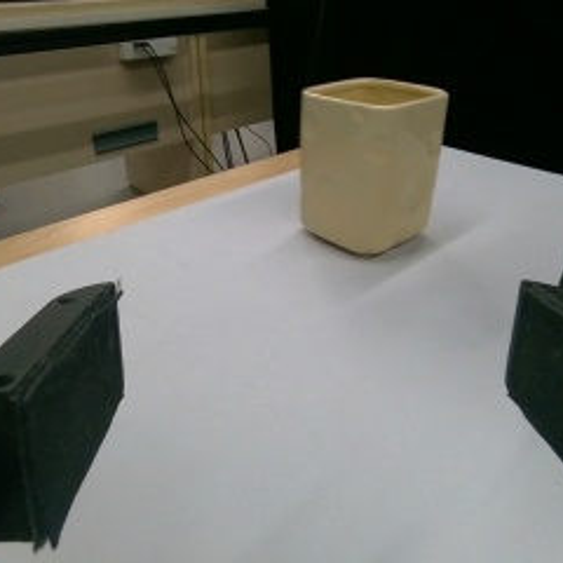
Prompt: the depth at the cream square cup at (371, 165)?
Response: About 332 mm.

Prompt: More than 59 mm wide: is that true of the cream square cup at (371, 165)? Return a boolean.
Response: True

